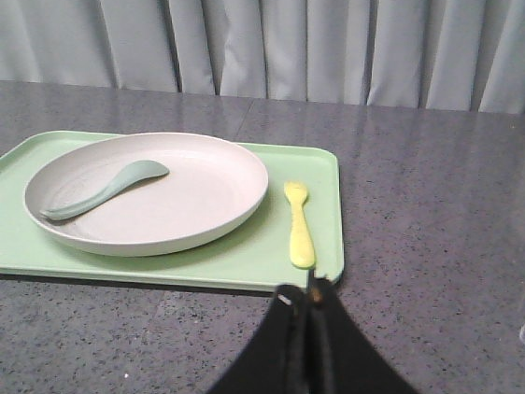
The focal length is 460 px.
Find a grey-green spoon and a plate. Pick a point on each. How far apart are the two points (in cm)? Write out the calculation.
Grey-green spoon: at (140, 170), depth: about 49.8 cm
Plate: at (215, 186), depth: about 50.8 cm
Difference in the image plane: about 8.0 cm
Depth difference = 50.8 - 49.8 = 1.0 cm
Total distance = sqrt(difference in the image plane^2 + depth difference^2) = sqrt(8.0^2 + 1.0^2) = 8.1 cm
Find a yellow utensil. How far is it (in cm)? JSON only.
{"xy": [302, 253], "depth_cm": 40.2}
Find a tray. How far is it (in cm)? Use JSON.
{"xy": [248, 259], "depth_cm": 39.8}
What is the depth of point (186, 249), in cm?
40.5
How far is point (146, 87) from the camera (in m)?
0.805
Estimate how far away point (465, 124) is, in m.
0.727
